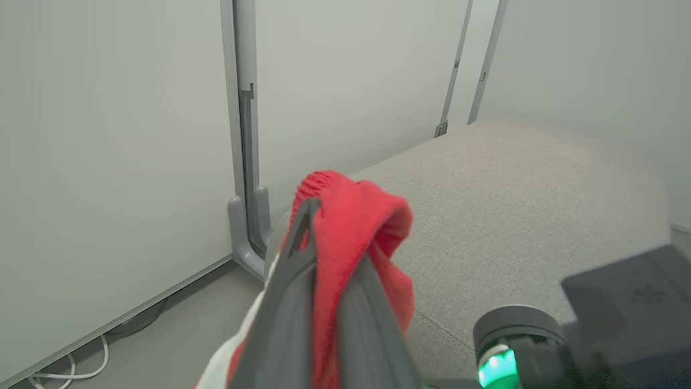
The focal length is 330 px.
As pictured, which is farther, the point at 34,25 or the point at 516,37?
the point at 516,37

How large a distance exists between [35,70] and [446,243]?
61.3 cm

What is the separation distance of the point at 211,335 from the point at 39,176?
454mm

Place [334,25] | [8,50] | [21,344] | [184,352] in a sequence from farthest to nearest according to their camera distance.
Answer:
[334,25]
[184,352]
[21,344]
[8,50]

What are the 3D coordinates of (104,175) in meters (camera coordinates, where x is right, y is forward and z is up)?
(-0.402, 0.521, 0.032)

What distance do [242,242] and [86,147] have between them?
0.424 meters

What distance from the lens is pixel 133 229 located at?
59.8 centimetres

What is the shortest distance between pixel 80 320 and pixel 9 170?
1.027 feet

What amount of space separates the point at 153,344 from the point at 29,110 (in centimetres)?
51.0

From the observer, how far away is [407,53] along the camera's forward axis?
3.587 feet

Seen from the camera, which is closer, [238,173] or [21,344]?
[21,344]

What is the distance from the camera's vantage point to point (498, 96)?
1.366 m

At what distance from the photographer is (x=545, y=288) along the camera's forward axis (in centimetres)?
41.2

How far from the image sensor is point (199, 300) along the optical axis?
787 millimetres

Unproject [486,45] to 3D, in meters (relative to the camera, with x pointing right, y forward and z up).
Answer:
(0.573, 1.318, 0.602)

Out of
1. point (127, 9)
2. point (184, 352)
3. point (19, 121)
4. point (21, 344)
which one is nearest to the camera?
point (19, 121)

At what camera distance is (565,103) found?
47.70 inches

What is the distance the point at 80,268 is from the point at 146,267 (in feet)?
0.394

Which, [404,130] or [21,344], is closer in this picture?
[21,344]

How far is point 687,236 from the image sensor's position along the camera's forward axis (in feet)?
3.689

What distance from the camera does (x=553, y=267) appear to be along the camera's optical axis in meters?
0.444

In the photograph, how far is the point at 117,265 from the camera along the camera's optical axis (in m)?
0.596

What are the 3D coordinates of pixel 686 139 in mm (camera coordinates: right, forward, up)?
(1104, 1043, 179)
